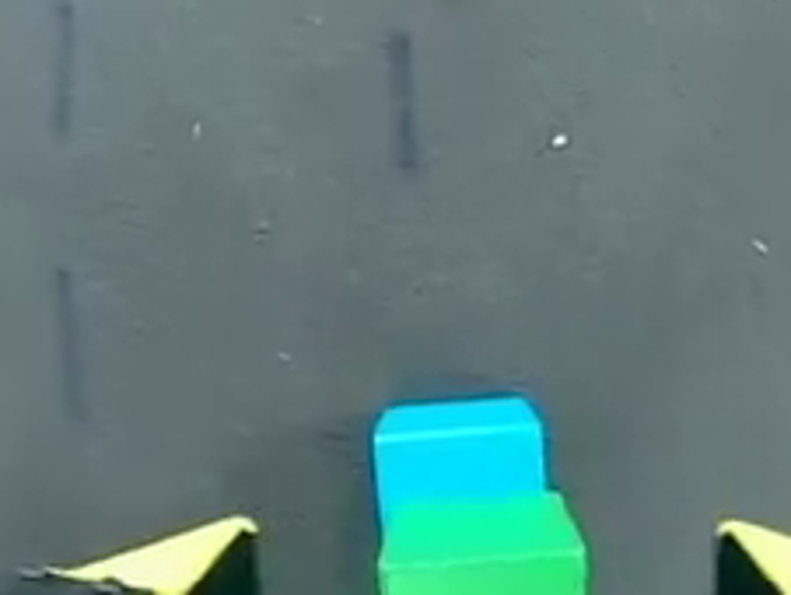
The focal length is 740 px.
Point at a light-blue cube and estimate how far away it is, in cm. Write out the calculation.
Position in the image: (439, 453)
Opposite edges: (377, 467), (545, 433)
Span in pixels = √((545 − 377)² + (467 − 433)²) = 171 px
True span ≈ 3.1 cm
Depth = focal length × true span ÷ span in pixels = 740 × 3.1 ÷ 171 = 13.4 cm
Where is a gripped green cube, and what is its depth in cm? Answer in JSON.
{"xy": [477, 575], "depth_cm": 9.8}
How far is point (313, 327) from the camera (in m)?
0.156
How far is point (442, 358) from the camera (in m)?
0.158
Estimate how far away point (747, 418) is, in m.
0.161
